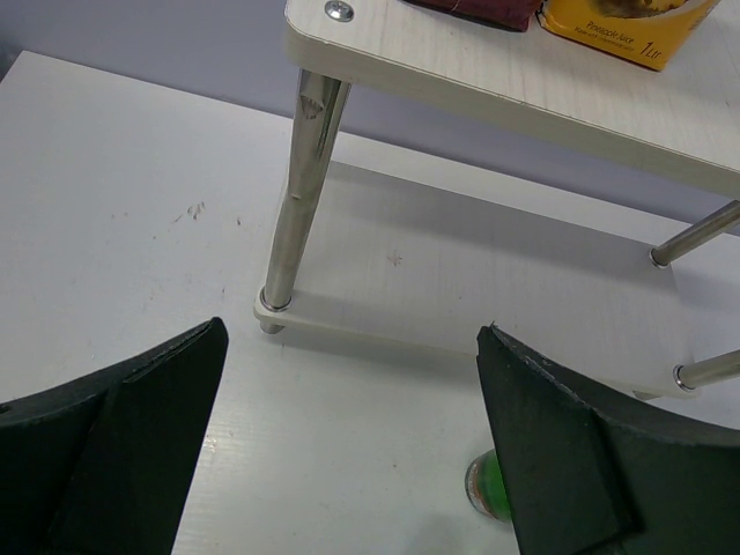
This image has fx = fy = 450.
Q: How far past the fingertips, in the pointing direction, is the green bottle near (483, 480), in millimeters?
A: Around 42 millimeters
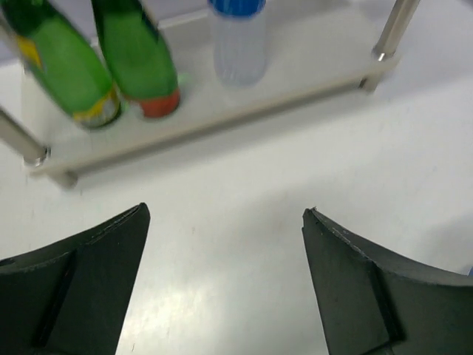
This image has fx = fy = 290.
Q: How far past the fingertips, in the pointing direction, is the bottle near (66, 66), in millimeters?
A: Around 174 millimeters
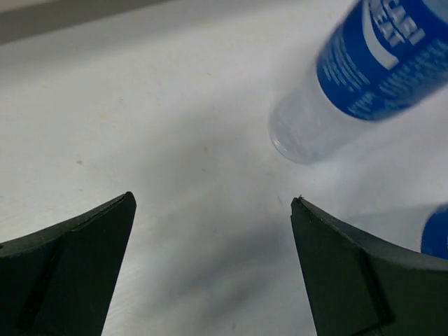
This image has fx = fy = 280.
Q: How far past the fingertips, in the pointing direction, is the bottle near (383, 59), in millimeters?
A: Around 38 millimeters
